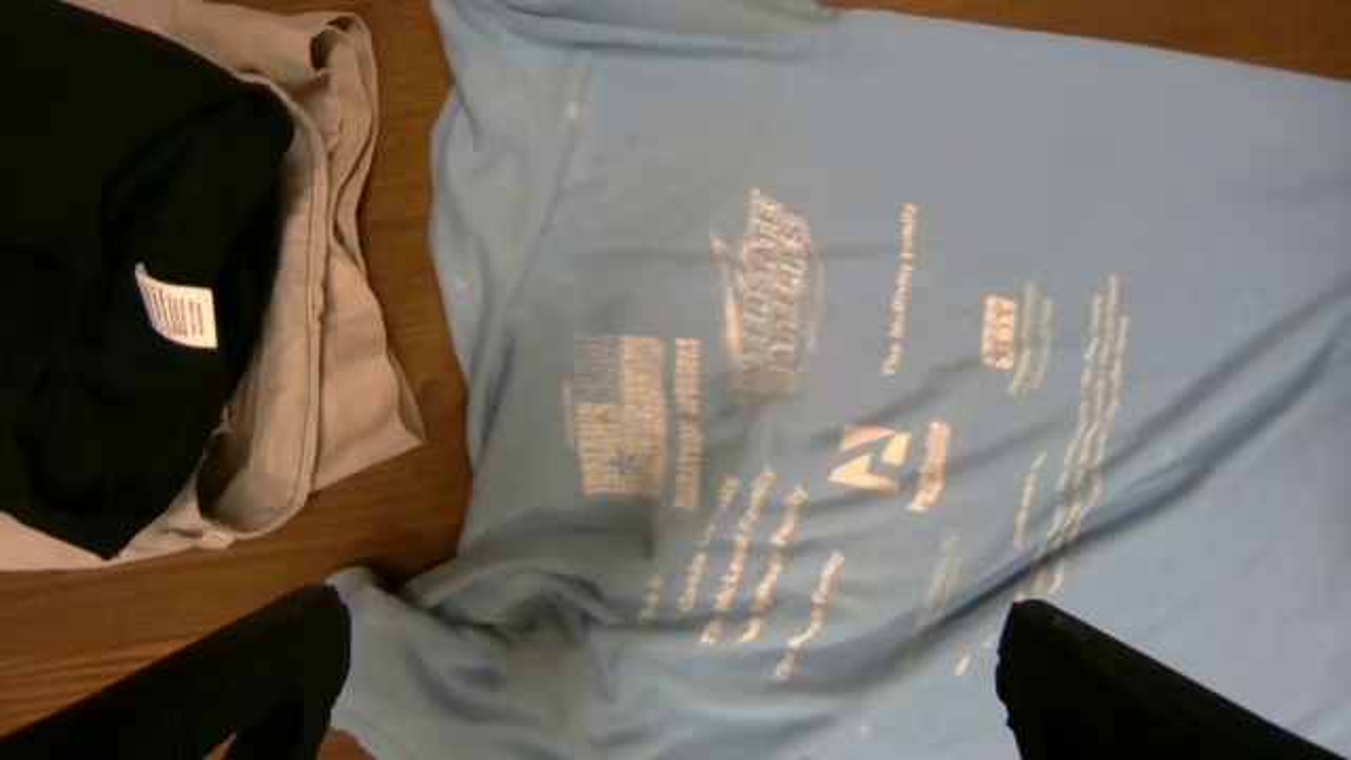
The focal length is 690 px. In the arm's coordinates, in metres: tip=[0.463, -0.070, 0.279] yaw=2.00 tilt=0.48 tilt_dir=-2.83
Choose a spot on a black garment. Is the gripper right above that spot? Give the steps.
Black garment: pixel (142, 138)
Where the gripper would land: (647, 452)
Error right in the image ≈ -0.206 m
Error up in the image ≈ 0.135 m
Image right, in the arm's axes = (cos(yaw), sin(yaw)) = (cos(2.00), sin(2.00)) = (-0.416, 0.909)
Image up, in the arm's axes = (-sin(yaw), cos(yaw)) = (-0.909, -0.416)
Move = error right × image right + error up × image up = -0.206 × (-0.416, 0.909) + 0.135 × (-0.909, -0.416) = (-0.037, -0.243) m
New position = tip + move = (0.463, -0.070) + (-0.037, -0.243) = (0.426, -0.313) m
Distance to move = √((-0.037)² + (-0.243)²) = 0.246 m
Lined up (within 0.02 m)? 0.246 ≥ 0.02, so no
